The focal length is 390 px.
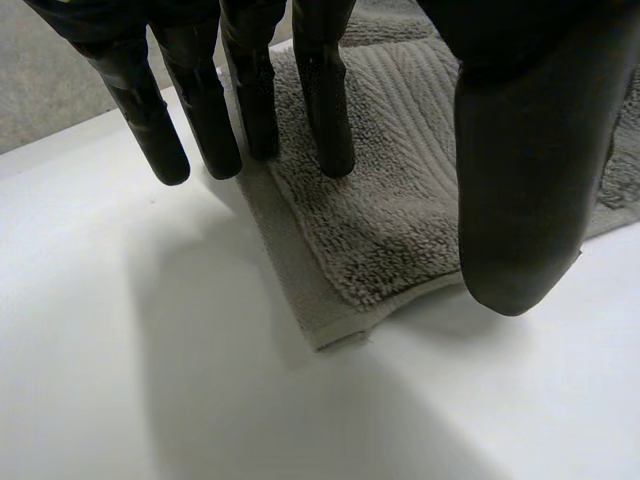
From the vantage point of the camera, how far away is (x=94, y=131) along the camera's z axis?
47.4cm

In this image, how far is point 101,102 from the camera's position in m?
0.520

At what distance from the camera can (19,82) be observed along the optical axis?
47.0 cm

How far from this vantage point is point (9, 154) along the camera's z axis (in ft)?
1.551

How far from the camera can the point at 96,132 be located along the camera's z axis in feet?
1.540

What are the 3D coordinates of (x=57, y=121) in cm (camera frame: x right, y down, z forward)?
(-34.1, -15.8, 50.3)

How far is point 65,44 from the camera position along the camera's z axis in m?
0.479

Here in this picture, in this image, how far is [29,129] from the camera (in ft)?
1.615

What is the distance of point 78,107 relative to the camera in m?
0.510

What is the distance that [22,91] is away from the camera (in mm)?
475
